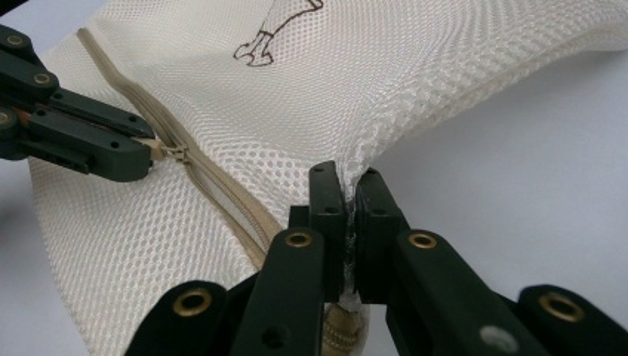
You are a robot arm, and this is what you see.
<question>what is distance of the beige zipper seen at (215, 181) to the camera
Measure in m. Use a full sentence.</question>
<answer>The distance from the camera to the beige zipper seen at (215, 181) comes out to 0.13 m.</answer>
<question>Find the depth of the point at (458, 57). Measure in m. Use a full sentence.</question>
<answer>The camera depth at the point at (458, 57) is 0.11 m.</answer>
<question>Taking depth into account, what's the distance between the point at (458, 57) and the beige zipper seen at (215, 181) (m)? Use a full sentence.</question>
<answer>The vector from the point at (458, 57) to the beige zipper seen at (215, 181) has a length of 0.10 m.</answer>
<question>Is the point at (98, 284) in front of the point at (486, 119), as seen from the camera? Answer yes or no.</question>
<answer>yes</answer>
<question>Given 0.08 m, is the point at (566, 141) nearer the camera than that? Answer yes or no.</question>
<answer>no</answer>
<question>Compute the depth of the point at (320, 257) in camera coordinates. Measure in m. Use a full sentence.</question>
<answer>The camera sees the point at (320, 257) at a depth of 0.07 m.</answer>
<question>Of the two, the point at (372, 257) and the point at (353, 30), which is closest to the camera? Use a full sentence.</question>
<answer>In this photo, of the point at (372, 257) and the point at (353, 30), the one closer to the camera is the point at (372, 257).</answer>
